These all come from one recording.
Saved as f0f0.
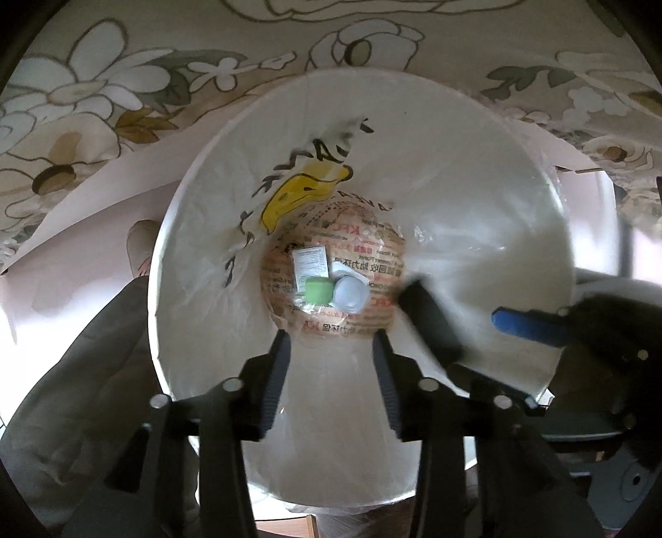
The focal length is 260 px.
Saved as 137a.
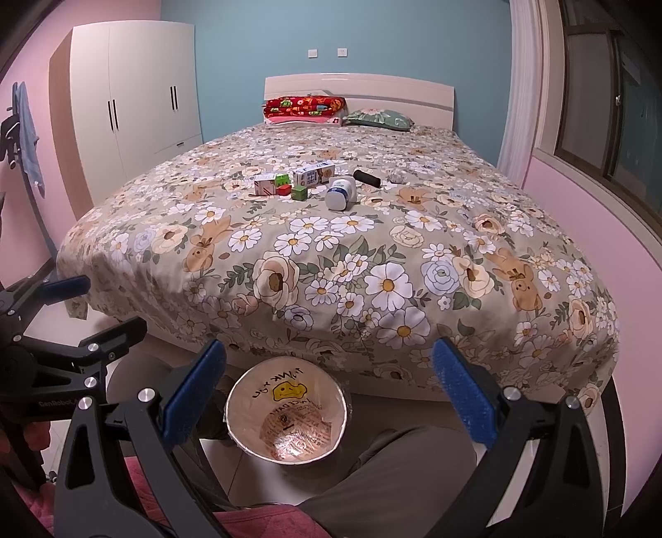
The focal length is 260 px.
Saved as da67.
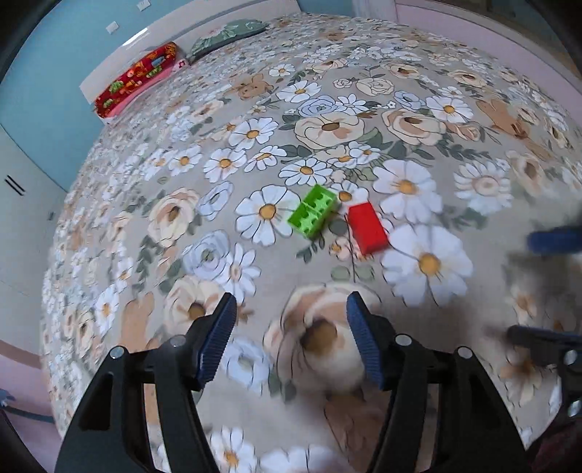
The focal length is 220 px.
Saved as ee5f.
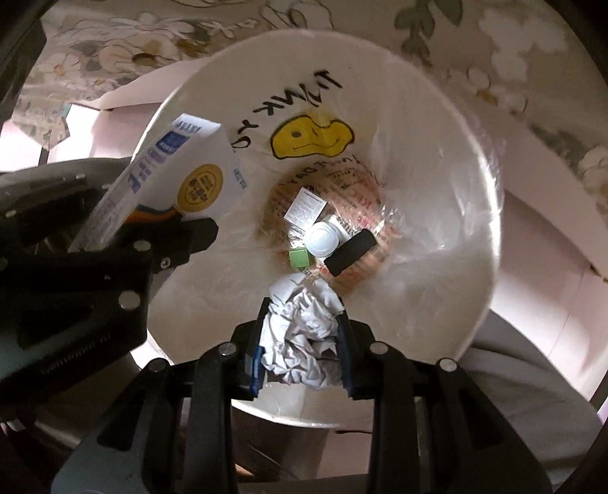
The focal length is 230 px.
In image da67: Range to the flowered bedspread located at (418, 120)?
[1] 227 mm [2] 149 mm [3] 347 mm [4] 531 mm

[1] 227 mm

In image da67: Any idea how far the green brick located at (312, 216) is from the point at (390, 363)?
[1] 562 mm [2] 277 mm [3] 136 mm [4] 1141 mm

[3] 136 mm

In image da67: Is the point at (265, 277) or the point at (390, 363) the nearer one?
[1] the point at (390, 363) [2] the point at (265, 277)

[1] the point at (390, 363)

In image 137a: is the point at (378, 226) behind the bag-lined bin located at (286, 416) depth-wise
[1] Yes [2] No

[2] No

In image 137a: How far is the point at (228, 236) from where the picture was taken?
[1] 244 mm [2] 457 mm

[2] 457 mm

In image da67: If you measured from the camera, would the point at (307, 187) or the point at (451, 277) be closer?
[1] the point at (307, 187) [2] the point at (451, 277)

[2] the point at (451, 277)

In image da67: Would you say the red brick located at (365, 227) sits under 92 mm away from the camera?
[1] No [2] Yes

[1] No

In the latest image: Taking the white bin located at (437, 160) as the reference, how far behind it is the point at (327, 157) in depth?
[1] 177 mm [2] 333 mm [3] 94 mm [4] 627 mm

[1] 177 mm

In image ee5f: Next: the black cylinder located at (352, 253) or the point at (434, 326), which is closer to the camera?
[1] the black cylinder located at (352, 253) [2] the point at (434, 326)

[2] the point at (434, 326)

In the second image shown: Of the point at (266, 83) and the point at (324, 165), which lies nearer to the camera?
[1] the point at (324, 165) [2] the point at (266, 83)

[1] the point at (324, 165)

